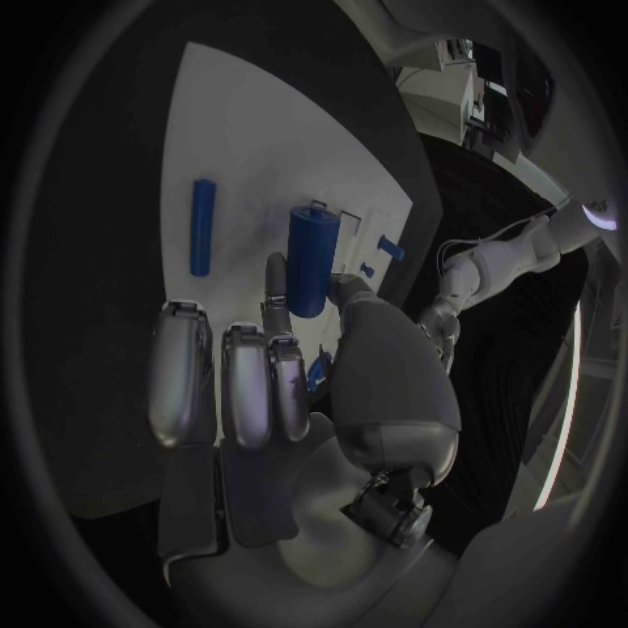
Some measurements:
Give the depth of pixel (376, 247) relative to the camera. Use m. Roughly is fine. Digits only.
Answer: 0.28
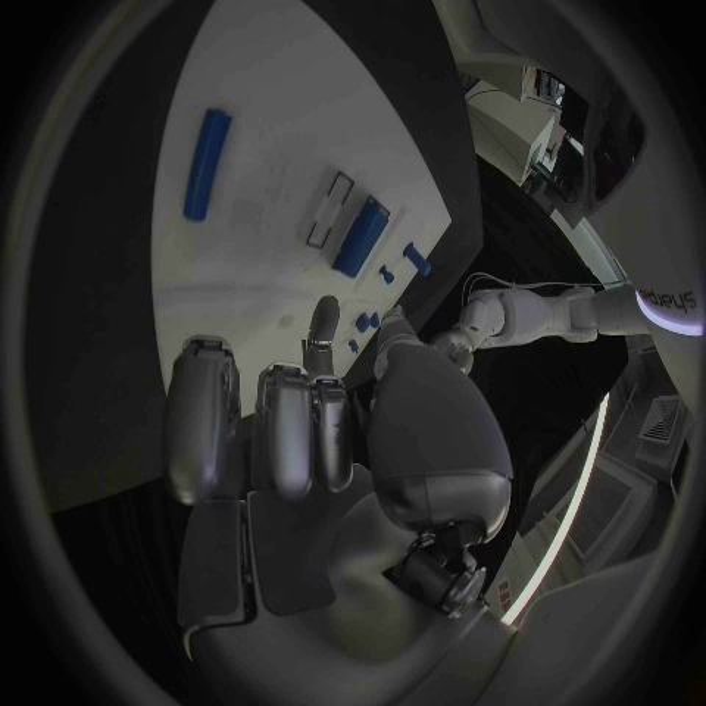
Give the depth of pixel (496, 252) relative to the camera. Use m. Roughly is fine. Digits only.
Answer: 1.04
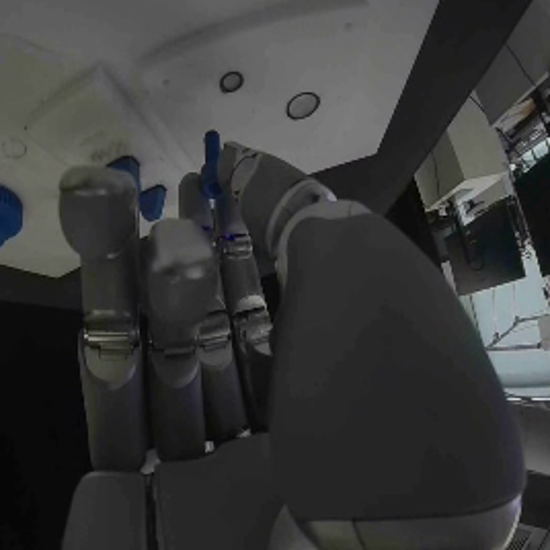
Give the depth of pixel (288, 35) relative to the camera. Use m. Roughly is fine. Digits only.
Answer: 0.11
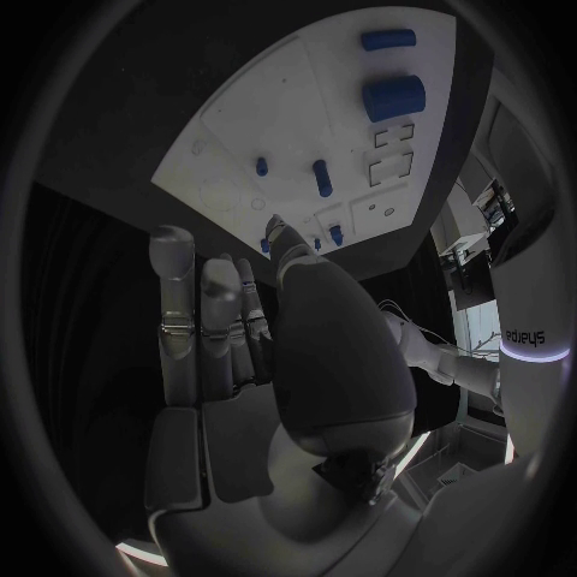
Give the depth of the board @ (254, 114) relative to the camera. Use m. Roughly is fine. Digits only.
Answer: 0.12
